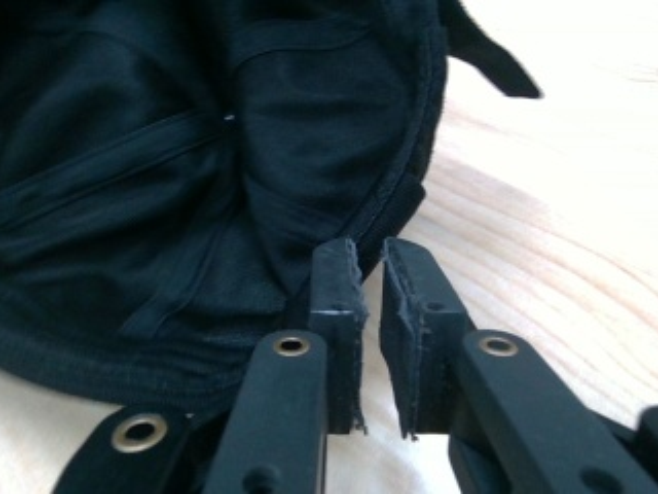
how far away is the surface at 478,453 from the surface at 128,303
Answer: 138 millimetres
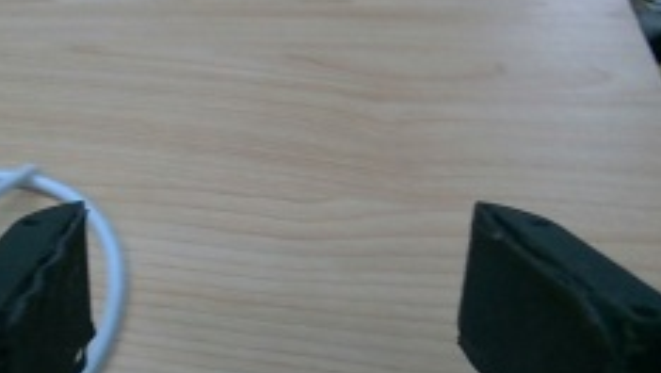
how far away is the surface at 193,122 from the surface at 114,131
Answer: 35 millimetres
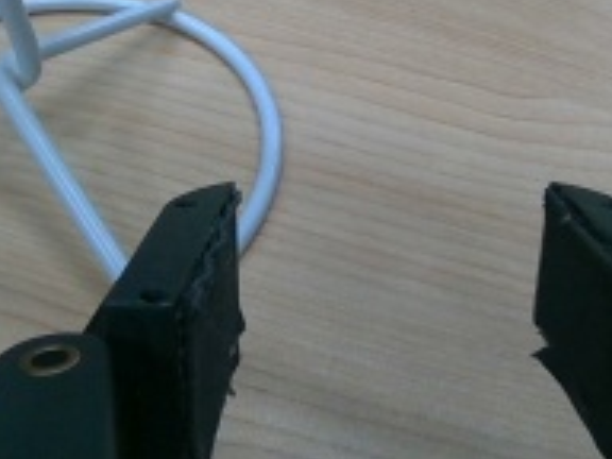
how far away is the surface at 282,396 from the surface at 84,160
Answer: 86 millimetres
